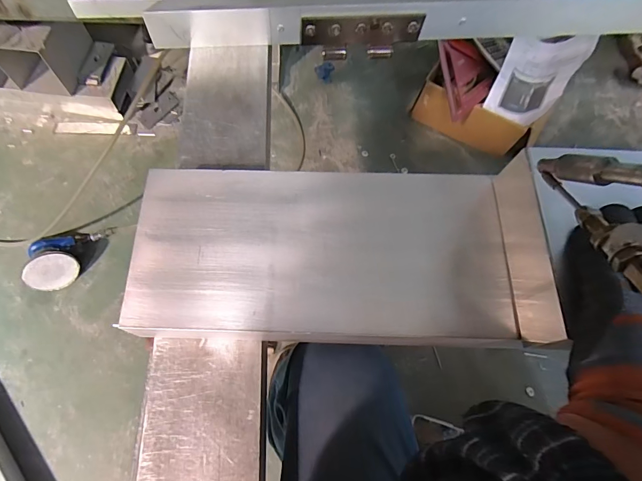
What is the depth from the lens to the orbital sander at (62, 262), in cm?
91.1
